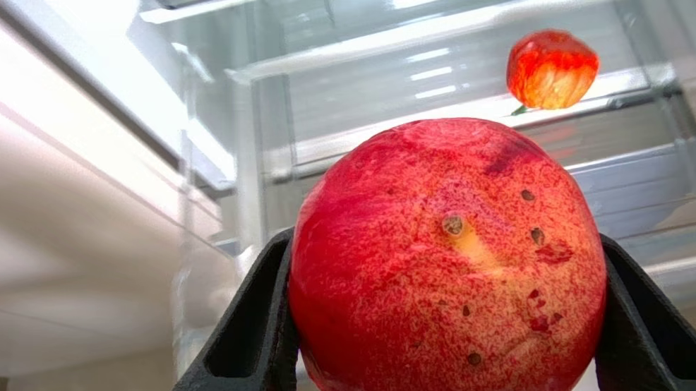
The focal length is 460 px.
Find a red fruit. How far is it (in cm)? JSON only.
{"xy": [552, 68], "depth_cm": 40.9}
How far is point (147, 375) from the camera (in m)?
1.28
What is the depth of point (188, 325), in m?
0.30
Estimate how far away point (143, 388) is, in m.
1.29
